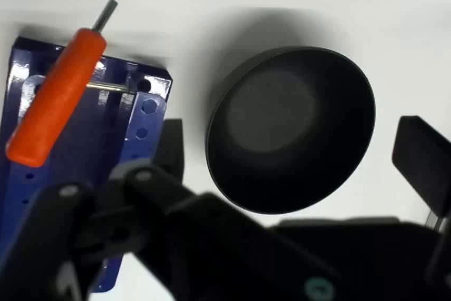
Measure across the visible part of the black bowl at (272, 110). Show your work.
Physical size: about 14.9 cm
Edge pixels: (255, 212), (323, 48)
Size in the image = sqrt((323 - 255)^2 + (212 - 48)^2) = 178 px
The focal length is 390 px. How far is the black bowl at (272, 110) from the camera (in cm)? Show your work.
Distance = focal length * physical size / size in the image = 390 * 14.9 / 178 = 32.6 cm
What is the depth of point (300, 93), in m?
0.354
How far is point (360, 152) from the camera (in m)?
0.341
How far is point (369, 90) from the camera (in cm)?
31.2
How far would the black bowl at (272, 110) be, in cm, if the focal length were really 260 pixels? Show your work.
Distance = focal length * physical size / size in the image = 260 * 14.9 / 178 = 21.8 cm
